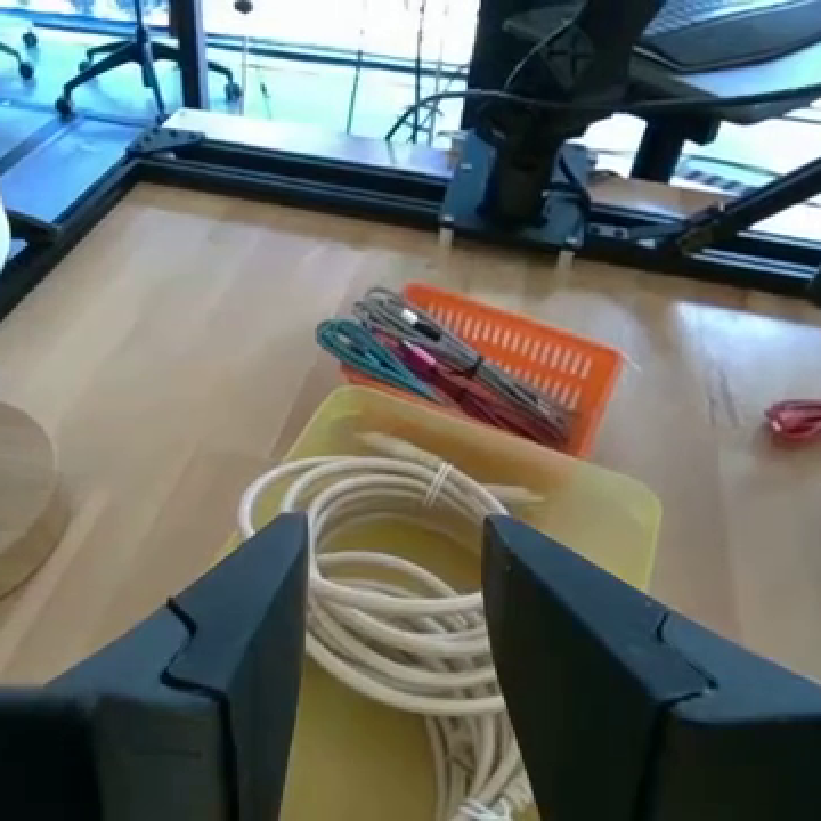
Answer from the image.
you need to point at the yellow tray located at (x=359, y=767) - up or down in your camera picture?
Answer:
Move down in the image.
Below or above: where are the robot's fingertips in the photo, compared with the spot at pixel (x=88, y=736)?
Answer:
In the photo, the robot's fingertips are above the spot at pixel (x=88, y=736).
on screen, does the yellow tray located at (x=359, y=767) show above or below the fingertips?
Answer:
The yellow tray located at (x=359, y=767) appears below the fingertips in the camera image.
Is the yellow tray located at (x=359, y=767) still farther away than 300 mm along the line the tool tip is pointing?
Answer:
No.
